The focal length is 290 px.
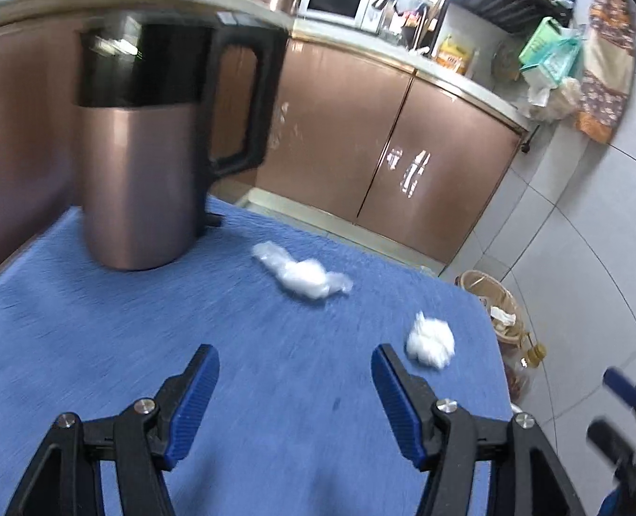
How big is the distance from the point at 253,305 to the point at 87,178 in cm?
20.0

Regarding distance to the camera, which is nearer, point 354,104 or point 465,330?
point 465,330

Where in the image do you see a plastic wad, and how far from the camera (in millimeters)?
(302, 276), 279 millimeters

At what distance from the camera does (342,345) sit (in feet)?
0.851

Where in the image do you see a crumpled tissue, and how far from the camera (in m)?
(430,340), 0.261 m

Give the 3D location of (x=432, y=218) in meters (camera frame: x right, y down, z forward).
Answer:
(0.457, -0.160, 1.082)

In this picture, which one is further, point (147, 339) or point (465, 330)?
point (465, 330)

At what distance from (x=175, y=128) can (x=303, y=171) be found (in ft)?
3.063

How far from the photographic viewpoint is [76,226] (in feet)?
0.852

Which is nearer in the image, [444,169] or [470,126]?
[470,126]

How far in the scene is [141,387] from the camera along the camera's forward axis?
0.170m

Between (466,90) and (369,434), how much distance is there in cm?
101.8

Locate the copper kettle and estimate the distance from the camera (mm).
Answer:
(140, 191), 210 mm

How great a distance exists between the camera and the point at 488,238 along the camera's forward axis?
917 millimetres

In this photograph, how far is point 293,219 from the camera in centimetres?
122.8

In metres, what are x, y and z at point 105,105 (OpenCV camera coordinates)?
(-0.158, -0.120, 0.152)

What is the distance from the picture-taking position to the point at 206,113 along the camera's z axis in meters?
0.222

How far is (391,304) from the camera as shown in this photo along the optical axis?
32.3 centimetres

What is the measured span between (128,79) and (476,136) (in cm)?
103.5

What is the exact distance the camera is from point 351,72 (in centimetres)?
83.5

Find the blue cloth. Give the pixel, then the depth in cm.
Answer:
[65, 332], 17.1 cm
